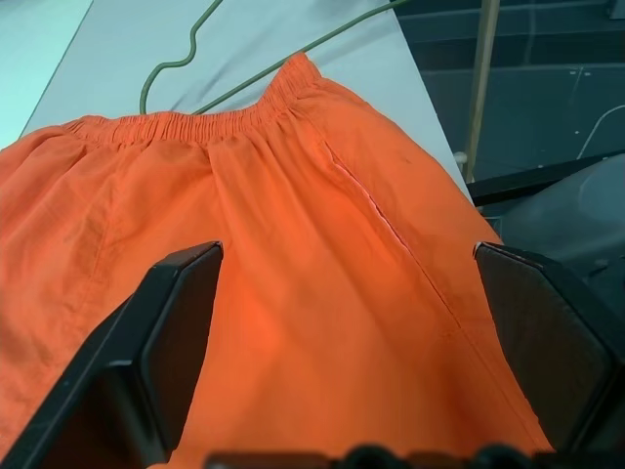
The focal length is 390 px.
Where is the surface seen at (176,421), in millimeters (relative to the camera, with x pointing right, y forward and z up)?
(-25, 73, -35)

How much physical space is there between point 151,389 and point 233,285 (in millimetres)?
138

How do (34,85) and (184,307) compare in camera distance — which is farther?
(34,85)

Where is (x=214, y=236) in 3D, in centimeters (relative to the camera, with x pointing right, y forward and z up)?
(-5.4, 22.0, 0.1)

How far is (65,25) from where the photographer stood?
0.511 metres

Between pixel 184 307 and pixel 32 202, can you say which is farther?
pixel 32 202

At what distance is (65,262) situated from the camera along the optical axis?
0.231 meters

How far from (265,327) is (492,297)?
0.115 m

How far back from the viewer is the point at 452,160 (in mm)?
224

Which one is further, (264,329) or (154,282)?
(264,329)

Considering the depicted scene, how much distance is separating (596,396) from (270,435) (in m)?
0.130

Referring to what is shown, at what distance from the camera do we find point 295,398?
0.167 meters

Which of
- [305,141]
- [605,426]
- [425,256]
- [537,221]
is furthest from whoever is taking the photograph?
[537,221]

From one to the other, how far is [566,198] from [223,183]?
0.291 metres

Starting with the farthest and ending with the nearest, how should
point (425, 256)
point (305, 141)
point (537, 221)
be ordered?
point (537, 221) → point (305, 141) → point (425, 256)

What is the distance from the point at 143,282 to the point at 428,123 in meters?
0.219

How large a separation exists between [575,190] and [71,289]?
0.382 m

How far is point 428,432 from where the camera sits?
0.480ft

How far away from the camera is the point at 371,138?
0.695 ft

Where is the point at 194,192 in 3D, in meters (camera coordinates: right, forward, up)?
(-0.072, 0.243, 0.028)

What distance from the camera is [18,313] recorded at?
221 millimetres

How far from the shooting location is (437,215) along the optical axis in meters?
0.175

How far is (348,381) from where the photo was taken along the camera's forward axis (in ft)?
0.527
